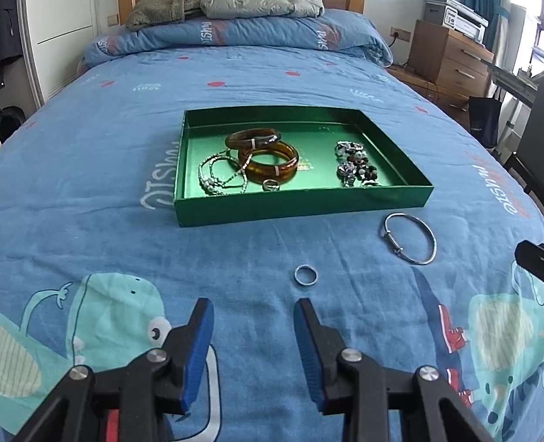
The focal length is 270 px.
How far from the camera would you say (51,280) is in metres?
0.20

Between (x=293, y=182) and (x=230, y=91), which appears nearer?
(x=293, y=182)

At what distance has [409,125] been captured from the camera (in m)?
0.52

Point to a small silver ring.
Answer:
[306, 275]

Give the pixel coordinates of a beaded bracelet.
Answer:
(356,163)

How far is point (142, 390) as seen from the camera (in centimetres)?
5.6

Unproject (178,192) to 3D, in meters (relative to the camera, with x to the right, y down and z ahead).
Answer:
(-0.092, -0.029, 0.253)

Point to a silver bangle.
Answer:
(410, 237)

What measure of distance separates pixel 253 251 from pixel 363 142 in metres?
0.28

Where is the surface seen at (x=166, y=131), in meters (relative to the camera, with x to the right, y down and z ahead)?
(-0.167, -0.145, 0.388)

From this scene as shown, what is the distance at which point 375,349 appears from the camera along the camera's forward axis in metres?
0.18

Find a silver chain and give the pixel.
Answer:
(221, 174)

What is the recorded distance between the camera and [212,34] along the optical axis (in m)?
0.98

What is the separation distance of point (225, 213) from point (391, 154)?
0.27 m

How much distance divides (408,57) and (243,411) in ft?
7.31

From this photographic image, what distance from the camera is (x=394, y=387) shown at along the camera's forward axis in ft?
0.20

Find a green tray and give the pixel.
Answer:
[301, 205]

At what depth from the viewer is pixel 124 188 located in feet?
0.94

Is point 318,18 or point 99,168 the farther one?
point 318,18

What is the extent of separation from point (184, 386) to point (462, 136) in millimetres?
789

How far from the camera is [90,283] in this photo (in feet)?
0.65
